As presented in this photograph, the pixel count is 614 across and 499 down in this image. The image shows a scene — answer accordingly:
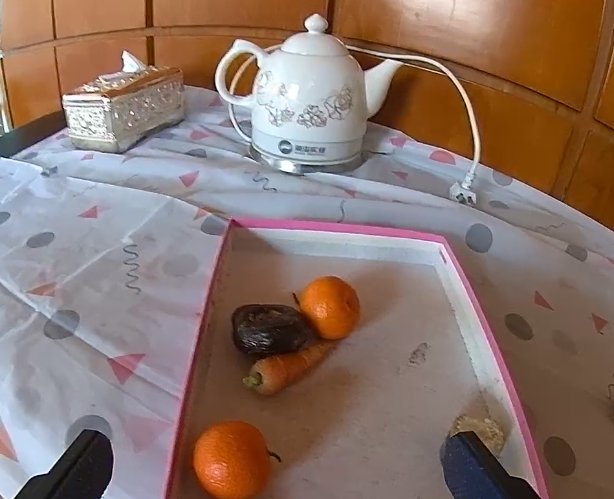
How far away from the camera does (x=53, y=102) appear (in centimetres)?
91.0

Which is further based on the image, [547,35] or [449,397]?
[547,35]

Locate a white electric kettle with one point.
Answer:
(307, 108)

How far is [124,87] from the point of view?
50.2 cm

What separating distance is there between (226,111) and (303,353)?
529 mm

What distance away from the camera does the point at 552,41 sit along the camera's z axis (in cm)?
40.1

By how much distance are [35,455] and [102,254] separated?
192 millimetres

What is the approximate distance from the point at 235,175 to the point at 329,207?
12.5 cm

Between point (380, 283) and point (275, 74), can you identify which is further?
point (275, 74)

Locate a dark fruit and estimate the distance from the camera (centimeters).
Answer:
(269, 328), 22.6 centimeters

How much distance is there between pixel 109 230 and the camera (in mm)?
356

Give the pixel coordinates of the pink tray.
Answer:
(211,318)

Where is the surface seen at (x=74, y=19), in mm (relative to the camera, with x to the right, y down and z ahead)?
(-534, -588, 726)

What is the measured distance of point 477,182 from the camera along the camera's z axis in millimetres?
522

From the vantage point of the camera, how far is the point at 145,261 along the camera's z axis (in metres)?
0.32

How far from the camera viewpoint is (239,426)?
0.547 ft

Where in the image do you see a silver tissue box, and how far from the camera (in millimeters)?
[125,108], 507 millimeters

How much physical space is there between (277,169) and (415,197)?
172mm

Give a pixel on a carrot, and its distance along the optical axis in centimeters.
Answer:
(287, 368), 21.7 centimeters

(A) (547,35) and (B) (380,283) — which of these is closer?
(B) (380,283)

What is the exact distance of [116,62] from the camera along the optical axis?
74.0cm

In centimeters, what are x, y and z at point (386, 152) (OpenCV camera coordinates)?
(11.5, -14.3, 56.1)
